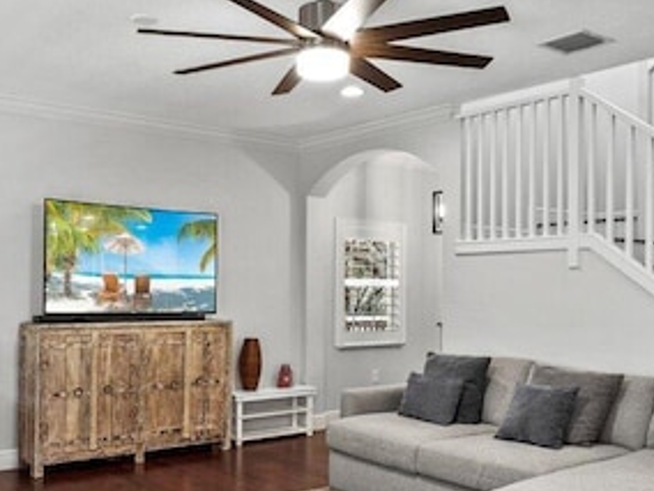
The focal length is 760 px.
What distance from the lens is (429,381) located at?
483cm

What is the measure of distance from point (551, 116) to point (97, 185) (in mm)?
3364

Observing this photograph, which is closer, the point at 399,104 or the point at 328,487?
the point at 328,487

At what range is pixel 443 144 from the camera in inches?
231

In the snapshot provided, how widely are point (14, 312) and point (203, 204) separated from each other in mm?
1842

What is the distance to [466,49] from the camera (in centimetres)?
456

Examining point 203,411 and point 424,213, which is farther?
point 424,213

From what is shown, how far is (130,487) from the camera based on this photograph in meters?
4.90

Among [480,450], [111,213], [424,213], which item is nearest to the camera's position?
[480,450]

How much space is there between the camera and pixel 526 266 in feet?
17.1

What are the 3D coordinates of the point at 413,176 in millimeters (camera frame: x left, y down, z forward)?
(-898, -713, 8227)

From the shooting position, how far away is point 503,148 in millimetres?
5456

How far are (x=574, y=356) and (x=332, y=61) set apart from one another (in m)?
2.69

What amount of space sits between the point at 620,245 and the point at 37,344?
13.0 feet

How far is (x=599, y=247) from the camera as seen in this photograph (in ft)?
15.8

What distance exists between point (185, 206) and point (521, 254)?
2.78 meters

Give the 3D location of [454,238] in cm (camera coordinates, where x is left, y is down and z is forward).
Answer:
(-93, -4, 571)

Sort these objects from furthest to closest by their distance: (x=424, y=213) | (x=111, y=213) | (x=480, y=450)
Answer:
(x=424, y=213) > (x=111, y=213) > (x=480, y=450)

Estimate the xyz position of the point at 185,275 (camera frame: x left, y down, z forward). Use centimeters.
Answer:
(117, 25, 615)

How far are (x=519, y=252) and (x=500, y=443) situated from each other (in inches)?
61.7

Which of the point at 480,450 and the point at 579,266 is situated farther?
the point at 579,266

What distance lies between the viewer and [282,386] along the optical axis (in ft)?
22.0

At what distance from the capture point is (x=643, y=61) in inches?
204
